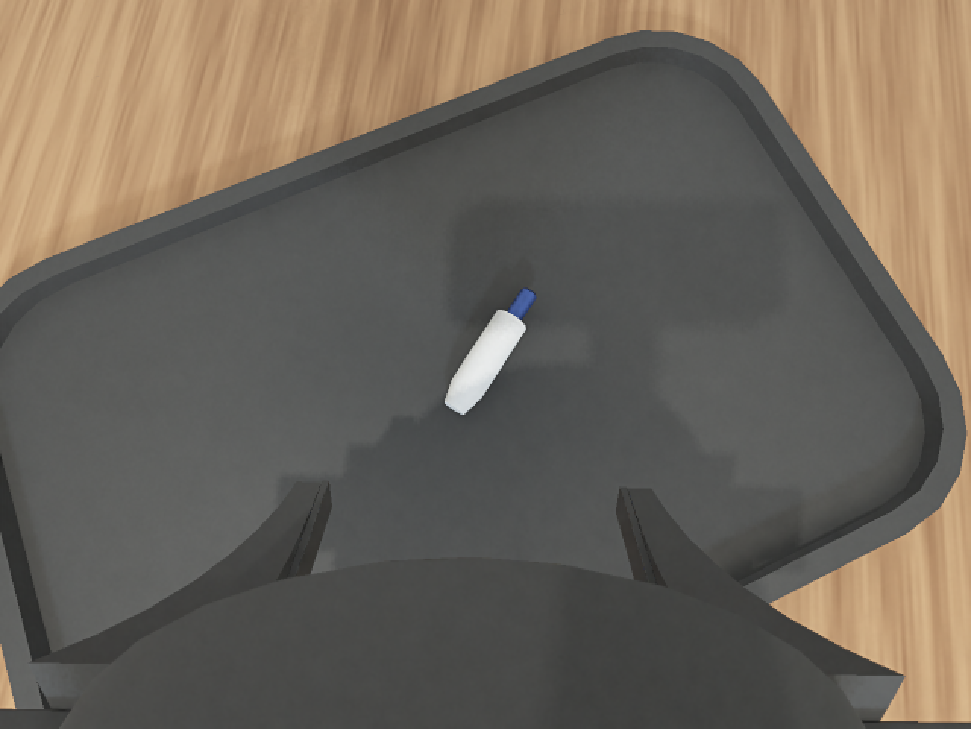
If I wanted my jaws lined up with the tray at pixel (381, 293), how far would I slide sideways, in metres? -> 0.03 metres to the left, roughly.
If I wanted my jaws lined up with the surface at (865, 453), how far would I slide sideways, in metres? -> 0.12 metres to the right, roughly.
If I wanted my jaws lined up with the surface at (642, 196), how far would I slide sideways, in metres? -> 0.05 metres to the right, roughly.
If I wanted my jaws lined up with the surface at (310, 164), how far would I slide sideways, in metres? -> 0.05 metres to the left, roughly.
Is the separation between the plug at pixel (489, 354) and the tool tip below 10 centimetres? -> Yep
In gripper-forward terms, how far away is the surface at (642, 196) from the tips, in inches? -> Around 5 inches forward.
